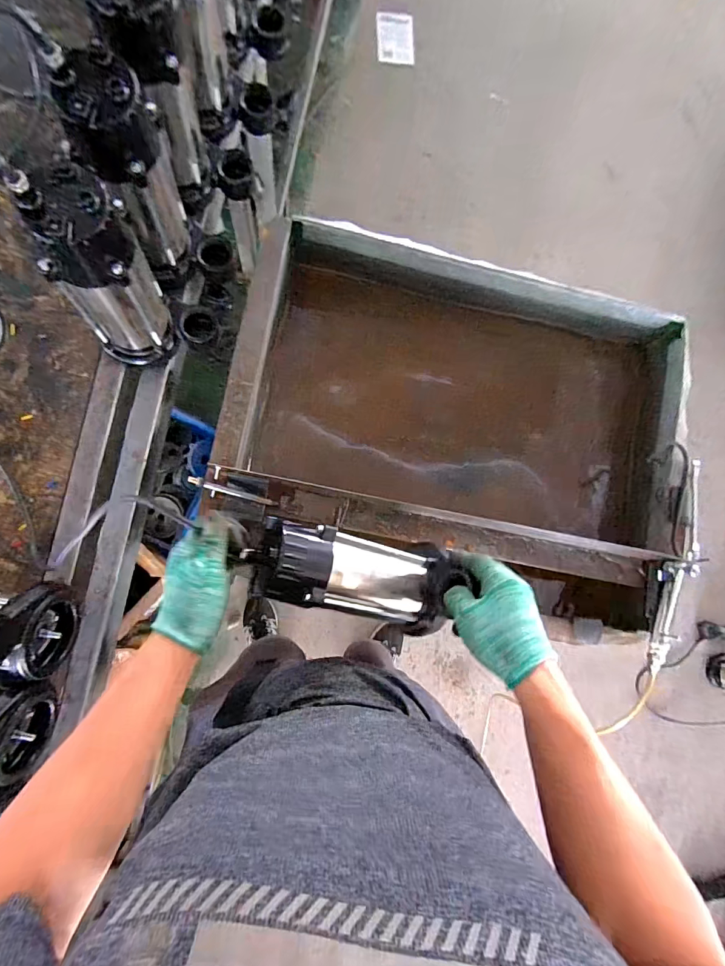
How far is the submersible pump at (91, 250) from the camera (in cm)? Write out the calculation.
Opposite edges: (38, 168), (151, 364)
Real size ≈ 28.0 cm
Apparent size = sqrt((151 - 38)^2 + (364 - 168)^2) = 226 px
Focal length ≈ 420 px
Depth = focal length * real size / apparent size = 420 * 28.0 / 226 = 52.0 cm
